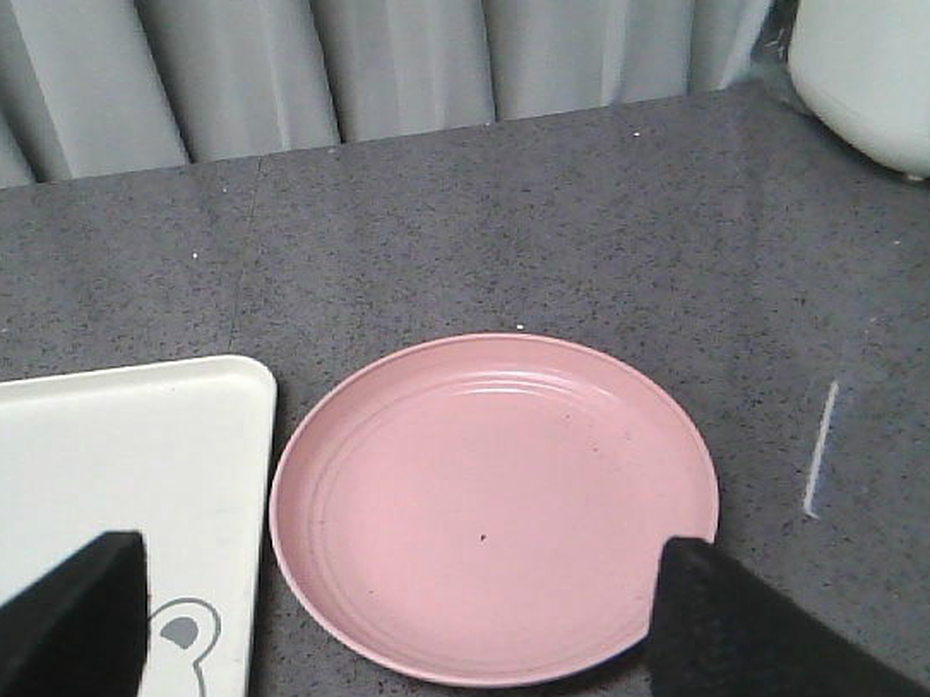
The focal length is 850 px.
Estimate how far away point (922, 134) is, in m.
0.52
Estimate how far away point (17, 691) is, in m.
0.08
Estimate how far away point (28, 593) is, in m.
0.10
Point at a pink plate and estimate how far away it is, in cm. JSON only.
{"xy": [478, 500], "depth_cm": 40.6}
